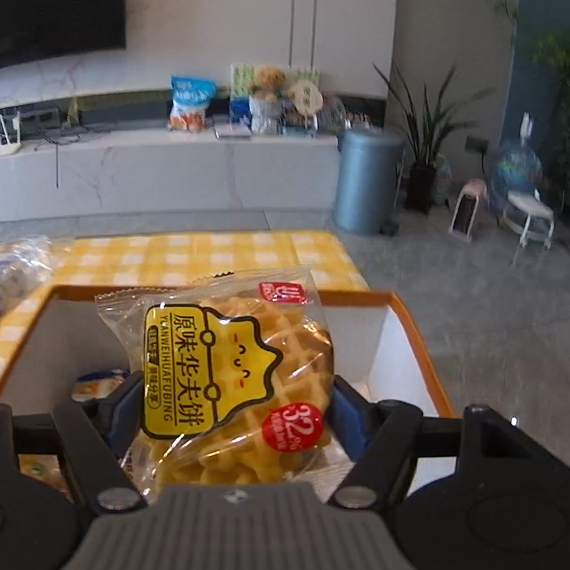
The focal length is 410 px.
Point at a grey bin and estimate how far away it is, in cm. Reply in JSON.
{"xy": [372, 155], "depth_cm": 136.0}
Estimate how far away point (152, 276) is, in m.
0.530
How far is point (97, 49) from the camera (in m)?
1.363
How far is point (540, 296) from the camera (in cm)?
121.6
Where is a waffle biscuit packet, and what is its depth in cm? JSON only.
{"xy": [234, 356], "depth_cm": 12.9}
